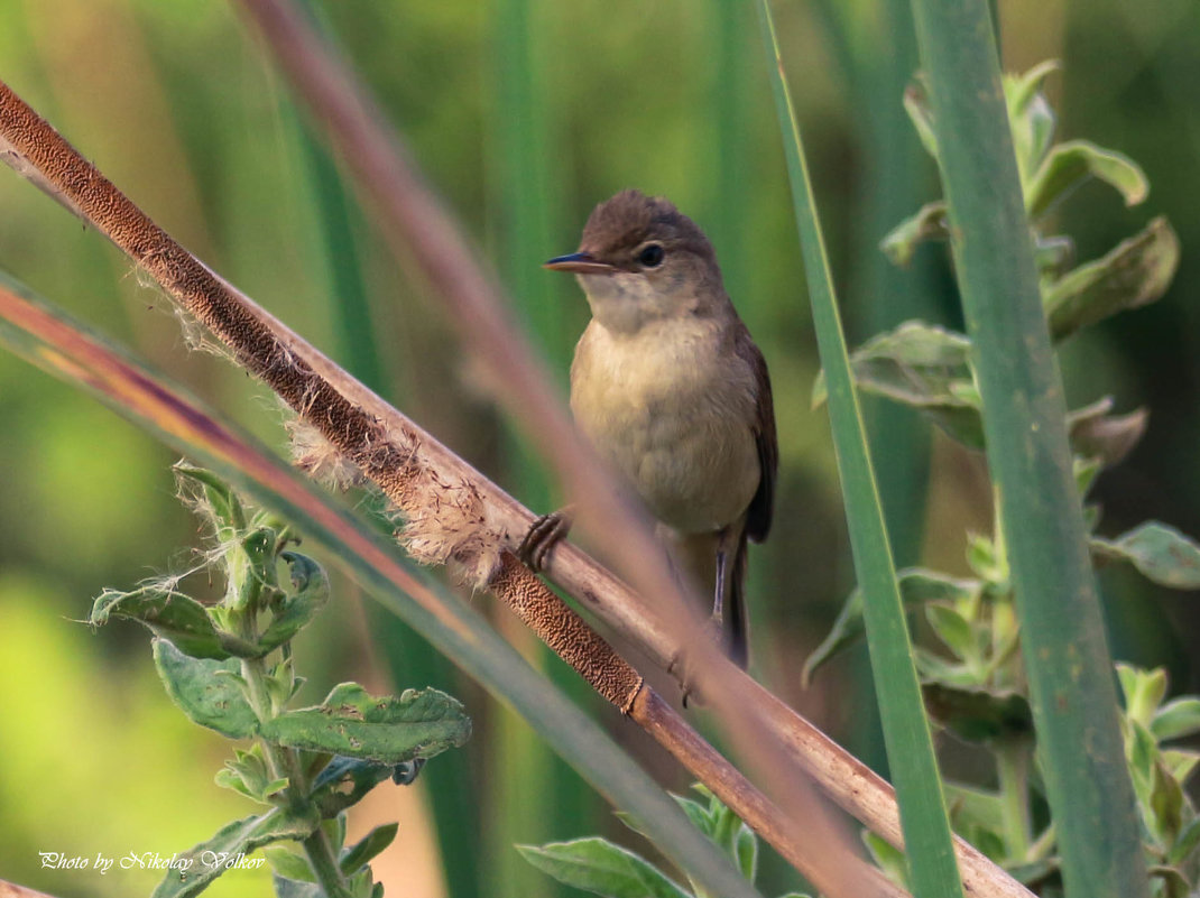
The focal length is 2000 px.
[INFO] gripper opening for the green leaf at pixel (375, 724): 1.7 cm
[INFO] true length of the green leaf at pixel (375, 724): 4.7 cm
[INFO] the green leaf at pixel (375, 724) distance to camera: 45.0 cm
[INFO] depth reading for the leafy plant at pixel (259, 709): 45.0 cm
